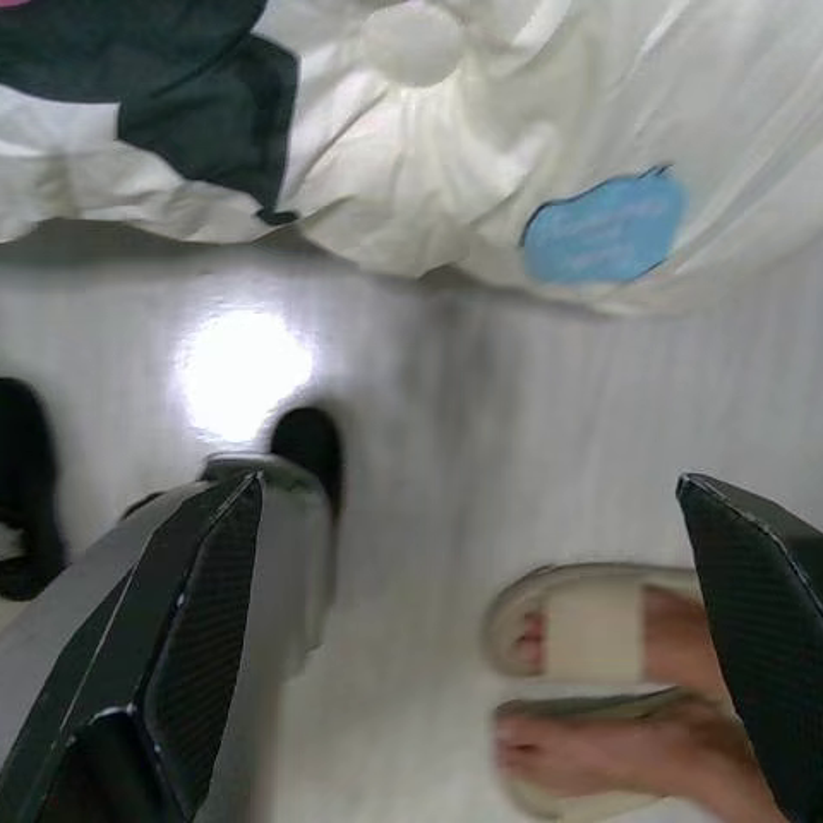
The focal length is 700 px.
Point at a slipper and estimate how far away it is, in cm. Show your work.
Position in the image: (588, 600)
Opposite edges: (586, 681), (595, 565)
Size in the image = √((595 - 586)² + (681 - 565)²) = 116 px
Physical size ≈ 11.4 cm
Depth = focal length · physical size / size in the image = 700 · 11.4 / 116 = 68.8 cm
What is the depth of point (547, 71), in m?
0.275
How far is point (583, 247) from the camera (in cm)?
34.1
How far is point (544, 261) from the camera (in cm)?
35.2
